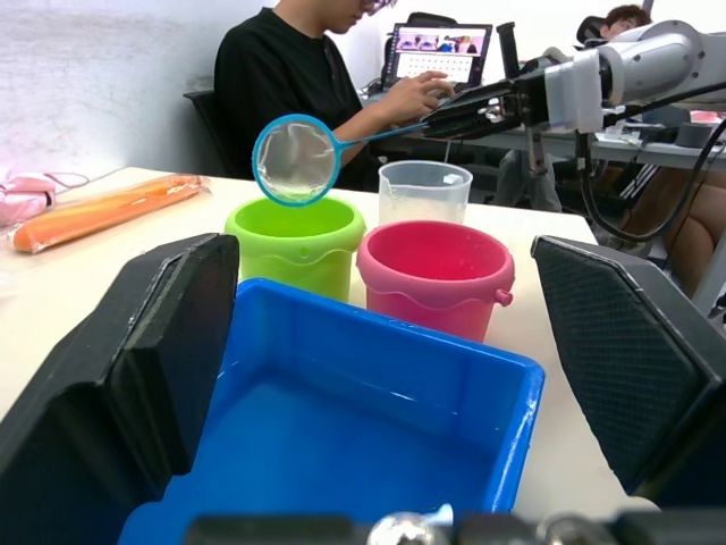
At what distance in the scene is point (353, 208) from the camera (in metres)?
0.381

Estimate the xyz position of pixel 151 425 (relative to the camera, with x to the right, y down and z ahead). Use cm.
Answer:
(-3.0, 2.2, 6.2)

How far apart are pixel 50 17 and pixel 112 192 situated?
0.935 ft

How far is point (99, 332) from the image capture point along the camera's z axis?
2.33 inches

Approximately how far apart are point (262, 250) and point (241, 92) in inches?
28.44

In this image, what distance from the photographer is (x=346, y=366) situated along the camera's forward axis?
282 millimetres

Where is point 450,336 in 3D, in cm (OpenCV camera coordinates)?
(4.9, 3.7, 24.9)

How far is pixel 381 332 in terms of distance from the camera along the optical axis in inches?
10.25

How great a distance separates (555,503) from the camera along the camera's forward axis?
240 mm

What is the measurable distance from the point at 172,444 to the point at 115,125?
85.1 centimetres

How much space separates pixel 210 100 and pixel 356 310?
81.9 cm

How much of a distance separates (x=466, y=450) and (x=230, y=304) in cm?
21.0

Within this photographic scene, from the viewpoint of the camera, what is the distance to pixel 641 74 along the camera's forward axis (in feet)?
1.068

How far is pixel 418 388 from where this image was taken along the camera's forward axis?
10.29 inches

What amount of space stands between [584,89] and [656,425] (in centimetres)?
32.5

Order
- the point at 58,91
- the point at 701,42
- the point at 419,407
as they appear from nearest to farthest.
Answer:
1. the point at 419,407
2. the point at 701,42
3. the point at 58,91

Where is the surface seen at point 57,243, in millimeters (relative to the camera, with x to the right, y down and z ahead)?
(-367, -32, 530)

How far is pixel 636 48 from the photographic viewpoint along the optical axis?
324 millimetres

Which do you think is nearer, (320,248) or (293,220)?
(320,248)

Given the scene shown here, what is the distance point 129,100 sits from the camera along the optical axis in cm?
78.2

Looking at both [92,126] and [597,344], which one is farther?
[92,126]

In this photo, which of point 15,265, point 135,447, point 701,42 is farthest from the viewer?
point 15,265

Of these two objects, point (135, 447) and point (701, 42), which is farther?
point (701, 42)
